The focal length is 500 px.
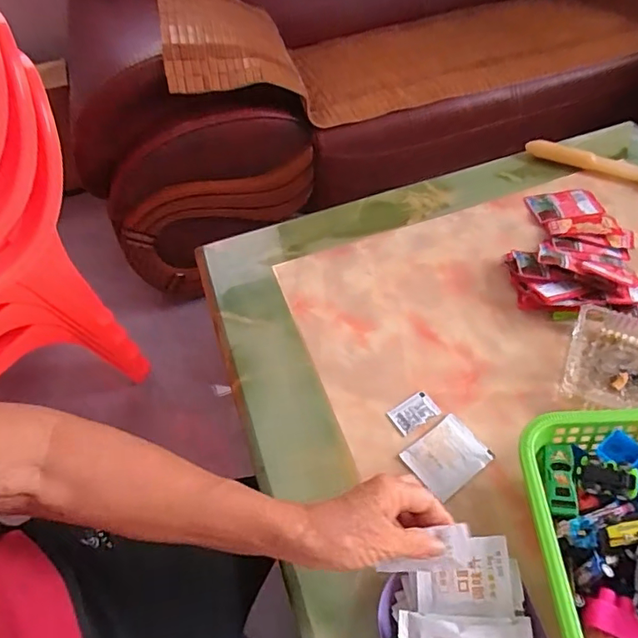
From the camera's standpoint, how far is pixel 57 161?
33.43 inches

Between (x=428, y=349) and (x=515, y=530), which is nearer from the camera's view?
(x=515, y=530)

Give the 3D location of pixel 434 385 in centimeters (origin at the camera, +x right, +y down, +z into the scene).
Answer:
(13.5, 7.7, 58.7)

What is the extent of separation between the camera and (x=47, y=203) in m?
0.863

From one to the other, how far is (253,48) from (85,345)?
0.686 metres

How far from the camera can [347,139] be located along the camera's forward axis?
111.9 centimetres

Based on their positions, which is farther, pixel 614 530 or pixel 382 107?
pixel 382 107

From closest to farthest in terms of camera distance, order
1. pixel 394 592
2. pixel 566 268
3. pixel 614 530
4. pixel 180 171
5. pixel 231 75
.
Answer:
pixel 614 530
pixel 394 592
pixel 566 268
pixel 231 75
pixel 180 171

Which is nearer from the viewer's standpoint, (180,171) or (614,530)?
(614,530)

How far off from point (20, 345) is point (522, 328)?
85.3 cm

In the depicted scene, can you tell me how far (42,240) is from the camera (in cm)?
88.3

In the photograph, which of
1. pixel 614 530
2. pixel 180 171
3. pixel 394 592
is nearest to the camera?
pixel 614 530

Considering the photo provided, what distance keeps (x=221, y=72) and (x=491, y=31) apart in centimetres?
76.6

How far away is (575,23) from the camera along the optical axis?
4.184 feet

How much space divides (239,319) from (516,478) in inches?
15.28

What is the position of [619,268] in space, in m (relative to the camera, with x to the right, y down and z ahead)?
(0.386, -0.065, 0.628)

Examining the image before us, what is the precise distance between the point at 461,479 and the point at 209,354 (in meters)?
0.852

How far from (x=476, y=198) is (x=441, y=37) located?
0.759 metres

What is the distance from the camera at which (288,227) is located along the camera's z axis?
2.559 feet

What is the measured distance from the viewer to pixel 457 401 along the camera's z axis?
0.572 meters

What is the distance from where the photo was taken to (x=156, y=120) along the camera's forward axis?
104.3 centimetres

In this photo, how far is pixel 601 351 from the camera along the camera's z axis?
0.586 meters

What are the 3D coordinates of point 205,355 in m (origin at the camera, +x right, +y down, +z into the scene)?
(-0.277, 0.089, 1.256)
